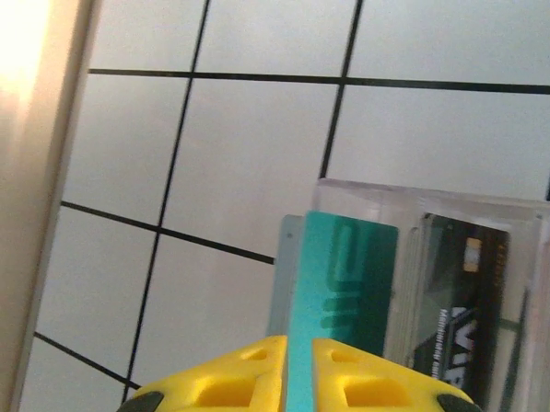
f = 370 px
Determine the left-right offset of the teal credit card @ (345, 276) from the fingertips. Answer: From here, 1.5 centimetres to the right.
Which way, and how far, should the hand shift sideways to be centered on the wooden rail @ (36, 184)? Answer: Just about 20.4 centimetres to the left.
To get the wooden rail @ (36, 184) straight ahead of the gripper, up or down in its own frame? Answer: The gripper should go down.
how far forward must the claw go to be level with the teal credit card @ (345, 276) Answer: 2.9 centimetres or so.
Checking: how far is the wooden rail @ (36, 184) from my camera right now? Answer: Close to 28.3 centimetres.
